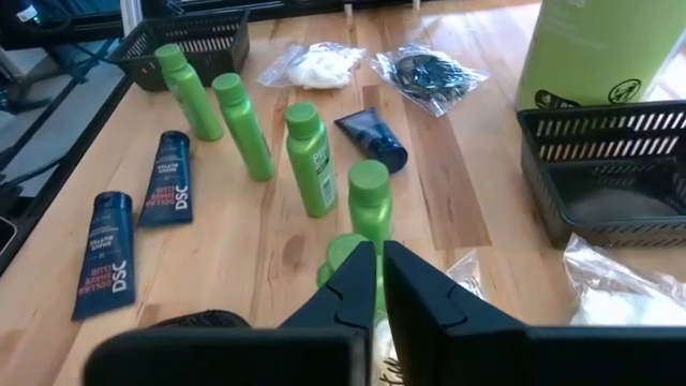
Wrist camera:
- Which way should I push the navy tube @ <105, 293> to get it closer to the cap @ <368, 175>: left or right, from the camera's view?
- Right.
- Which one, the cap @ <368, 175> or the green bottle @ <227, 85>, is not the rightmost of the two?
- The green bottle.
- Suppose the camera were aimed squarely at the navy tube @ <105, 293>. Which way, right or left, should it pan to center the green bottle @ <227, 85>?
- Right.
